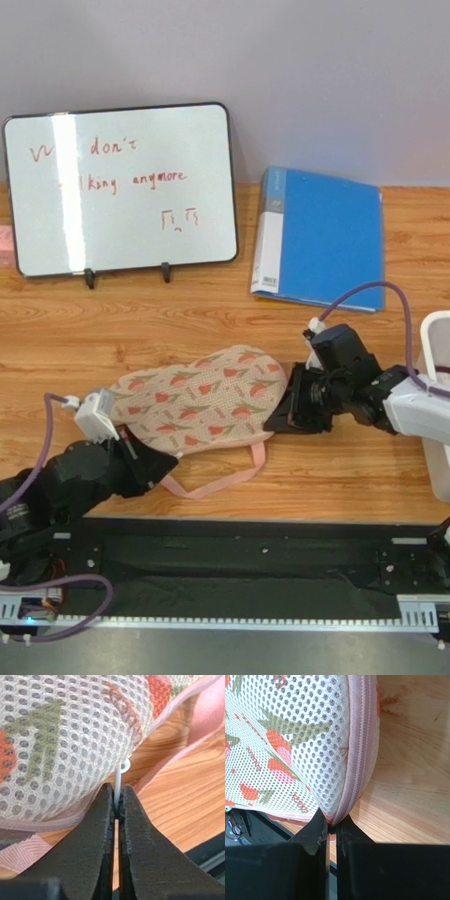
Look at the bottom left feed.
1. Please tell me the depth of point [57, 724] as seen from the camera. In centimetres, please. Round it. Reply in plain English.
The distance from the camera to point [57, 724] is 13 centimetres.
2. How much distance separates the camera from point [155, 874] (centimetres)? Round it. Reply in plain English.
Point [155, 874] lies at roughly 8 centimetres from the camera.
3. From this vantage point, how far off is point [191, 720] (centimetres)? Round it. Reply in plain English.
Point [191, 720] lies at roughly 28 centimetres from the camera.
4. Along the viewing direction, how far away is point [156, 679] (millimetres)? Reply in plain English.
Looking through the camera, point [156, 679] is about 152 millimetres away.
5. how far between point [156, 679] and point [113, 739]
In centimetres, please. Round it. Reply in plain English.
Point [156, 679] and point [113, 739] sit about 3 centimetres from each other.
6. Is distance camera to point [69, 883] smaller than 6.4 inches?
yes
